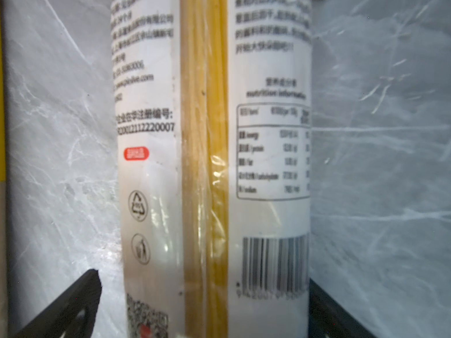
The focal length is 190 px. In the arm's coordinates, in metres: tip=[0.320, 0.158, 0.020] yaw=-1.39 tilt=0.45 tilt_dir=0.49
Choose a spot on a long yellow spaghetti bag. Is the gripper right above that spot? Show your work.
Long yellow spaghetti bag: pixel (211, 62)
Where the gripper would land: (200, 270)
Offset right in the picture ≈ 0.007 m
Offset up in the picture ≈ 0.085 m
Picture right, in the arm's axes = (cos(yaw), sin(yaw)) = (cos(-1.39), sin(-1.39)) = (0.180, -0.984)
Picture up, in the arm's axes = (-sin(yaw), cos(yaw)) = (0.984, 0.180)
Move = offset right * picture right + offset up * picture up = 0.007 * (0.180, -0.984) + 0.085 * (0.984, 0.180) = (0.085, 0.008) m
Target = tip + move = (0.320, 0.158) + (0.085, 0.008) = (0.405, 0.166) m
Distance to move = sqrt(0.085^2 + 0.008^2) = 0.085 m
Lined up (within 0.02 m)? 0.085 >= 0.02, so no
